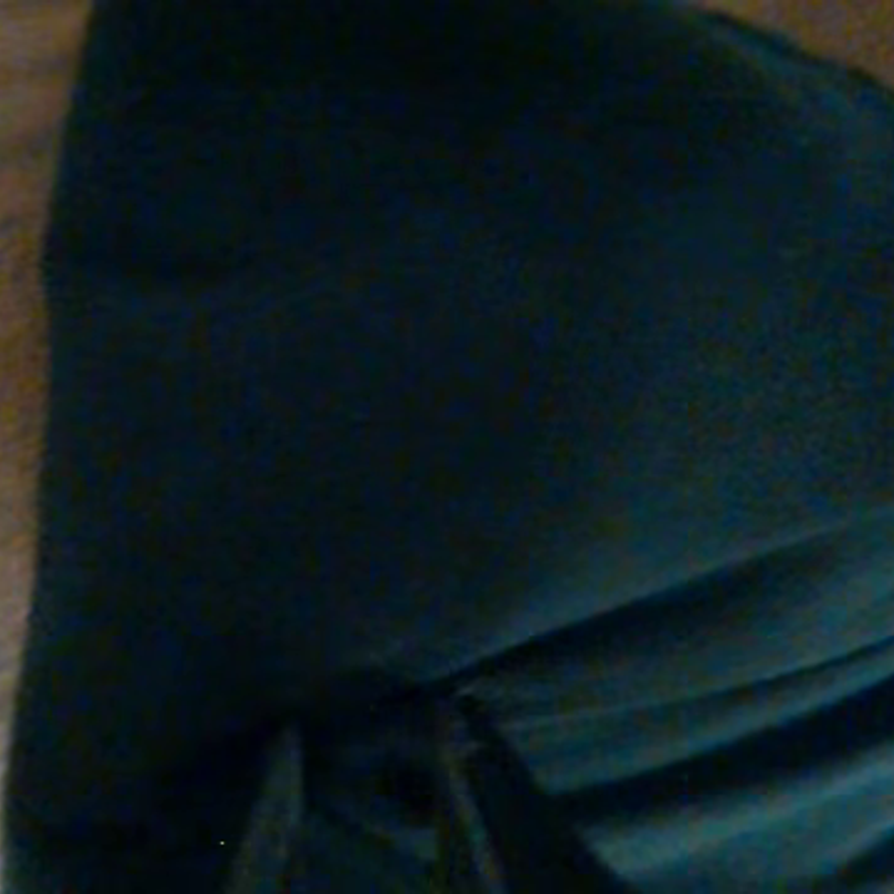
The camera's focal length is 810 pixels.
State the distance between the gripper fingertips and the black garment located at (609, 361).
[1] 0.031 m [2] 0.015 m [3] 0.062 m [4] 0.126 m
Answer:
3
